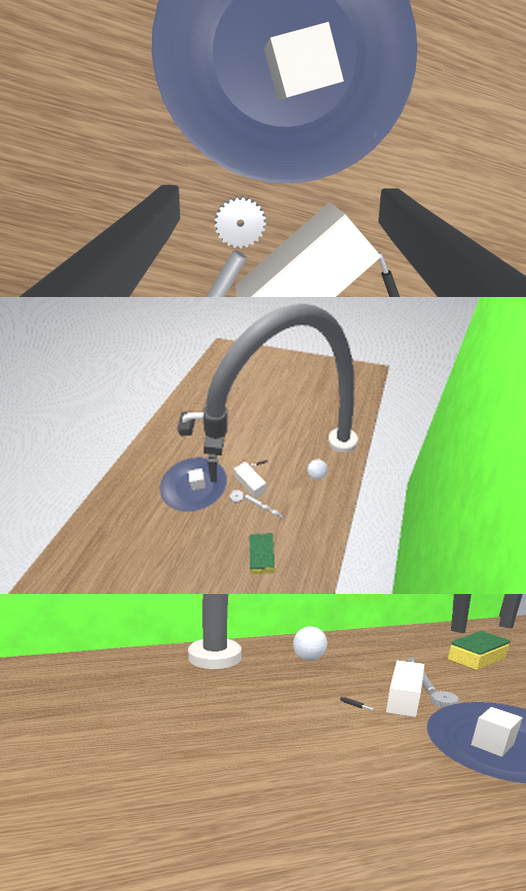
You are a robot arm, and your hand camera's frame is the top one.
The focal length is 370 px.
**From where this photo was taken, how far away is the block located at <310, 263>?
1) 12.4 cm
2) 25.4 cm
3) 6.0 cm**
2) 25.4 cm

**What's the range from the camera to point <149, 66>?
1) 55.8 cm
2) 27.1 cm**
2) 27.1 cm

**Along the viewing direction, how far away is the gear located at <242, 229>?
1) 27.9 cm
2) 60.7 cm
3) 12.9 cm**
1) 27.9 cm

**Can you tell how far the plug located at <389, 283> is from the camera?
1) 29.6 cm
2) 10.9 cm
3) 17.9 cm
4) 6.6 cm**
1) 29.6 cm

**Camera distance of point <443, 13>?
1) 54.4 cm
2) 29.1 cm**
2) 29.1 cm

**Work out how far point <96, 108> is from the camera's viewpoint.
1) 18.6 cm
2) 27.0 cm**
2) 27.0 cm

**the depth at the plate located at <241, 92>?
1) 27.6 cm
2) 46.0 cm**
1) 27.6 cm

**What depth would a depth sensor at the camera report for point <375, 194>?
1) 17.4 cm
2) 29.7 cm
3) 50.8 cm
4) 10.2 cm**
2) 29.7 cm

